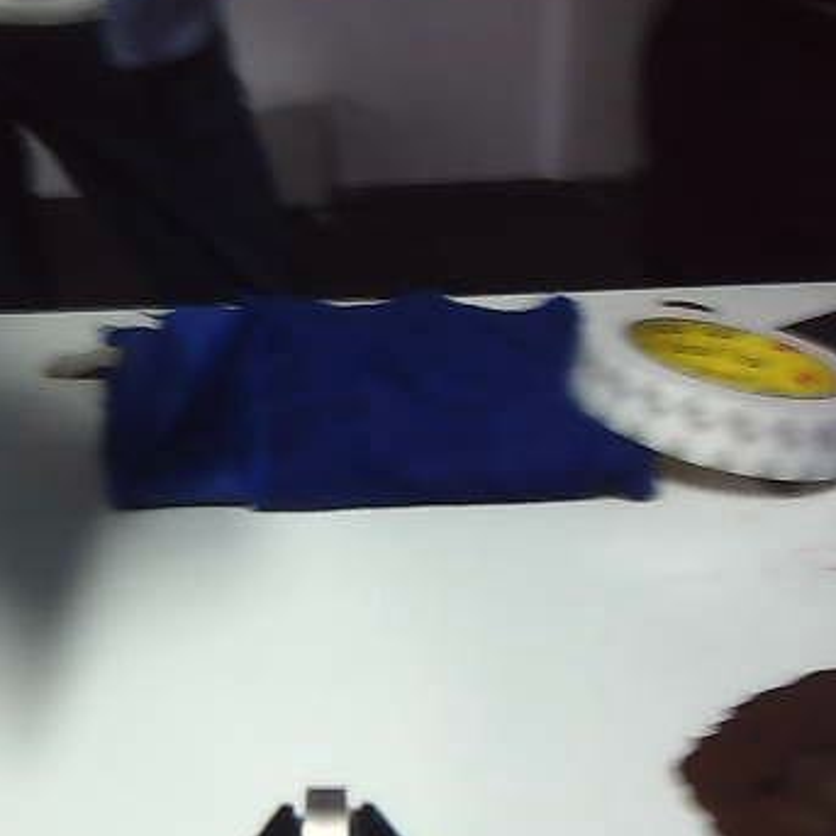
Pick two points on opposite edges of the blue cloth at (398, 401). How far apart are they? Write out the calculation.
Real size ≈ 19.7 cm
Opposite edges: (108, 410), (569, 396)
Size in the image = sqrt((569 - 108)^2 + (410 - 396)^2) = 461 px
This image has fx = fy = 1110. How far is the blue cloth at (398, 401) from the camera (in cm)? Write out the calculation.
Distance = focal length * real size / size in the image = 1110 * 19.7 / 461 = 47.4 cm
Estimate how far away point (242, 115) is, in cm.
106.9
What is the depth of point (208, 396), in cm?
47.9
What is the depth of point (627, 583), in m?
0.364
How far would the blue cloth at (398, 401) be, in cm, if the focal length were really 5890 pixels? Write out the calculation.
Distance = focal length * real size / size in the image = 5890 * 19.7 / 461 = 251.7 cm
